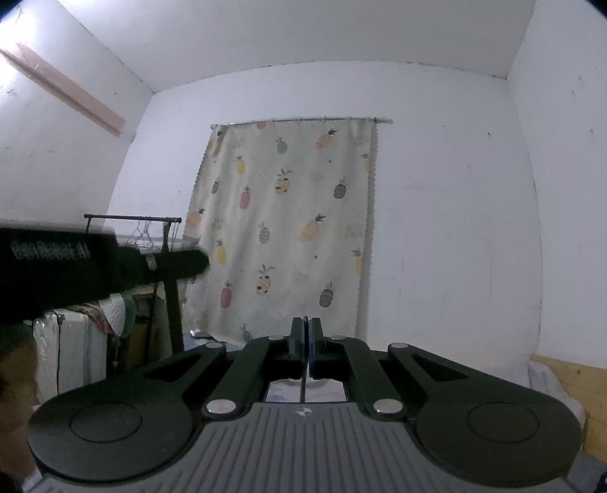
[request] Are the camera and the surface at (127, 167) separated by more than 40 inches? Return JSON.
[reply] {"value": true}
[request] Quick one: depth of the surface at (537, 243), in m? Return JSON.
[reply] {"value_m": 1.228}
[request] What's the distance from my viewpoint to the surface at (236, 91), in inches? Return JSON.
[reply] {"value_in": 75.7}
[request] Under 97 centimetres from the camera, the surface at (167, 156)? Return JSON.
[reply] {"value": false}
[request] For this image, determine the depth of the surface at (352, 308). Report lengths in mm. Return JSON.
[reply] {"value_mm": 1401}
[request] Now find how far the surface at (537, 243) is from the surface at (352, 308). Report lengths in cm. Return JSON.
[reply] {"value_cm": 117.7}
